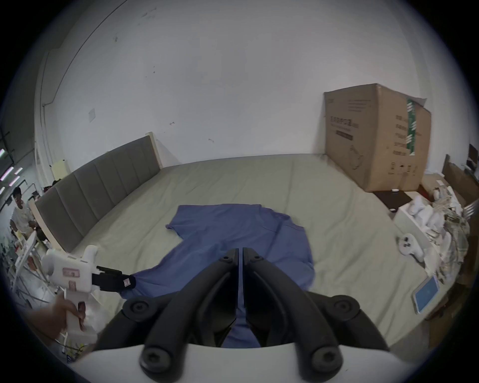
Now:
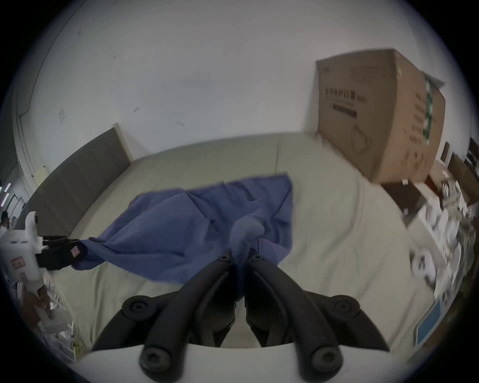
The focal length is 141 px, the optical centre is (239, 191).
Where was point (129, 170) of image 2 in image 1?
[160, 176]
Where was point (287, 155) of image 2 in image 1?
[299, 170]
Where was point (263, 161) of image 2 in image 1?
[281, 173]
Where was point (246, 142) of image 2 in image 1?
[267, 160]
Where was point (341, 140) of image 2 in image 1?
[342, 159]
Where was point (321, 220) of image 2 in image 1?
[323, 209]
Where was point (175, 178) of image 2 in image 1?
[213, 182]
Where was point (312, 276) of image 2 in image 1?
[318, 238]
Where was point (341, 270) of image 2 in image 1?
[338, 236]
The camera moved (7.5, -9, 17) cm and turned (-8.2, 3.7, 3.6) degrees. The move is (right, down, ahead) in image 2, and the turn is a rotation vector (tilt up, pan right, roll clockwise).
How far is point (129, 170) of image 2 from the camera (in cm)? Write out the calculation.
Match in image 1: (160, 176)
Lens distortion: too large to triangulate
Depth by eye ≈ 81.1 cm
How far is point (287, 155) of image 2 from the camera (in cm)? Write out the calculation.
Match in image 1: (299, 170)
Lens distortion: small
Corrected for the turn = (299, 170) rotated by (8.2, -3.7, -3.6) degrees = (288, 146)
Disparity in y = 146 − 155 = -9 px, too small to triangulate
Depth by eye ≈ 57.5 cm
